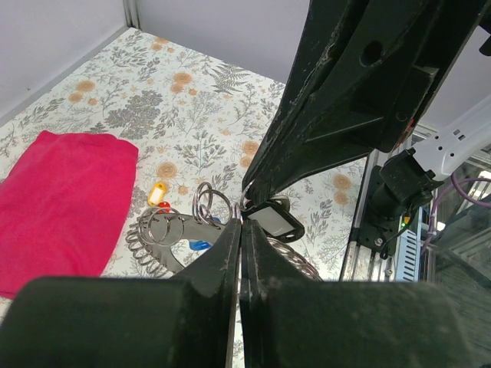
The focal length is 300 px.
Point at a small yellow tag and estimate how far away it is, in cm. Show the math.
Pixel: (157, 192)
Opposite edges: (152, 206), (162, 182)
Span in the image = sqrt((162 - 152)^2 + (206 - 182)^2) = 26 px
True span ≈ 4.9 cm
Depth = focal length * true span / span in the image = 300 * 4.9 / 26 = 56.5 cm
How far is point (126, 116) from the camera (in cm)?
63.8
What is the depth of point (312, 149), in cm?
15.1
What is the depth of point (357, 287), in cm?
3.3
